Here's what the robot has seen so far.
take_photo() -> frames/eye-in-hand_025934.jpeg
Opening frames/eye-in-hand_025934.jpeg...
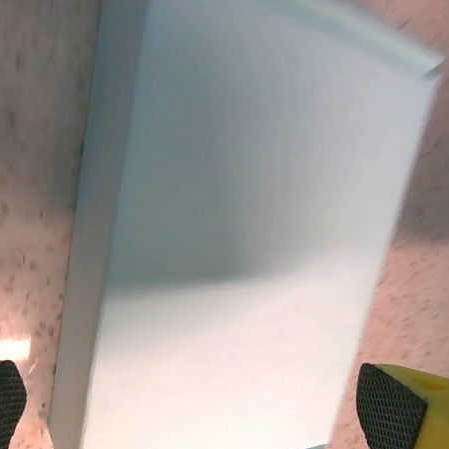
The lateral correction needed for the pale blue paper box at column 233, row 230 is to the right.
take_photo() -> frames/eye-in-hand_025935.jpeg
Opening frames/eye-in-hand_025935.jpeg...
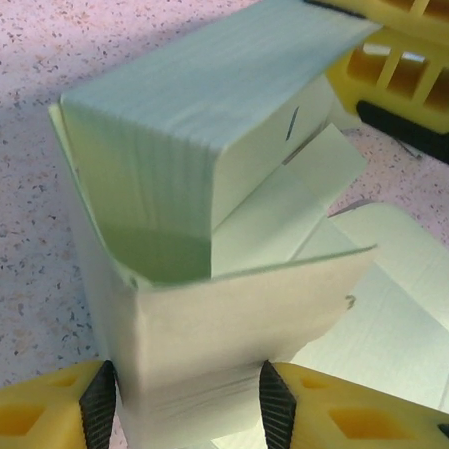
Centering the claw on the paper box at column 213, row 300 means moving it 0.4 cm right and 3.6 cm up.
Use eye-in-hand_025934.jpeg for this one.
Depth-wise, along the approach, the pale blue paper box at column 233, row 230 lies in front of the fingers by 2.9 cm.
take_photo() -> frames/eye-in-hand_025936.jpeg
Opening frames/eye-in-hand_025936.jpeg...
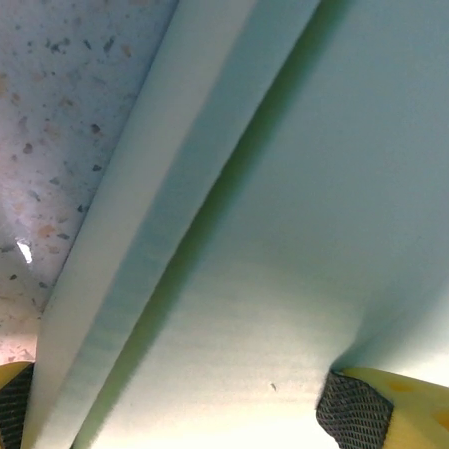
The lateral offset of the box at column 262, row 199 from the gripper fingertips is 1.2 cm right.
